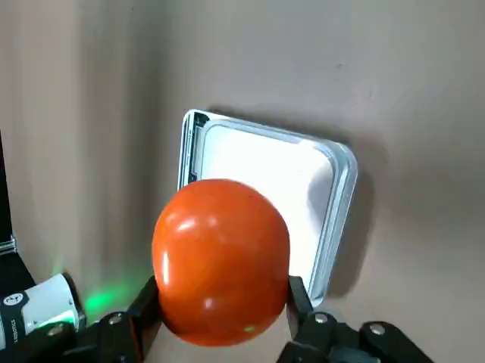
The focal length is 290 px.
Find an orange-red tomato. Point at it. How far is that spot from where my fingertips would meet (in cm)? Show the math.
Where the fingertips would meet: at (227, 285), depth ≈ 15.6 cm
Orange-red tomato: at (221, 243), depth ≈ 12.9 cm
Ahead = object depth - fingertip depth = 12.9 - 15.6 = -2.7 cm
Right of the fingertips ≈ -0.1 cm
Down from the fingertips ≈ -2.8 cm
Total distance = √(ahead² + right² + down²) = √((-2.7)² + (-0.1)² + (-2.8)²) = 3.9 cm
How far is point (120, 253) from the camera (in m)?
0.54
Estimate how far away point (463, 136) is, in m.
0.18
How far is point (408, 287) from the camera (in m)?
0.22
